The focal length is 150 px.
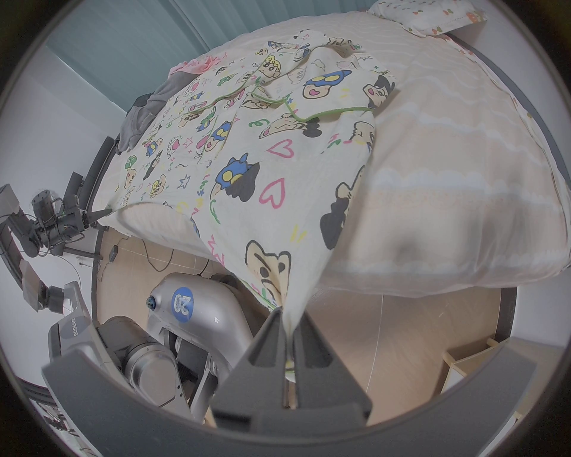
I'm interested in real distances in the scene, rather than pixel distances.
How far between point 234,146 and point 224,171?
1.22 inches

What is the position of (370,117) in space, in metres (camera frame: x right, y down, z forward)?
(0.070, -0.092, 0.100)

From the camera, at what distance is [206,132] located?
0.612 ft

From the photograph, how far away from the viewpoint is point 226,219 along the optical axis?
11.5 cm

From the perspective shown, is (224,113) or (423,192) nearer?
(423,192)

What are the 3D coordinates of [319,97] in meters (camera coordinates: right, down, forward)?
(0.031, -0.119, 0.112)

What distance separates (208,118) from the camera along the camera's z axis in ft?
0.65

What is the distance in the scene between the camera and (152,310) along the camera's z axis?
35.1 cm

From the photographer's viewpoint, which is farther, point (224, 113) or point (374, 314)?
point (374, 314)

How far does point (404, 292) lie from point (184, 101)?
55.1 centimetres

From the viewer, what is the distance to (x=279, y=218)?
9.9 centimetres

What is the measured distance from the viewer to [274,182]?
3.99 inches

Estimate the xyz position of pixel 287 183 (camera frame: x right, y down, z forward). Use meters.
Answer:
(0.001, -0.030, 0.099)

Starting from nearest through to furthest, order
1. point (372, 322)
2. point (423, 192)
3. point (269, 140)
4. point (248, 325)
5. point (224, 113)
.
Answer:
point (423, 192) < point (269, 140) < point (224, 113) < point (248, 325) < point (372, 322)

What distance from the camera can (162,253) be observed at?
810mm

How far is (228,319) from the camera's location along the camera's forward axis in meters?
0.31

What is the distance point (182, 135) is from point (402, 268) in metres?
0.35

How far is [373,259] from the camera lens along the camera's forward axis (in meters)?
0.10

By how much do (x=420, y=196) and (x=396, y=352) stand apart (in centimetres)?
58.2

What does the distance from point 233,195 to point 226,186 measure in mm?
15

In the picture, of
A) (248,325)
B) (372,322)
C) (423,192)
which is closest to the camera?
(423,192)
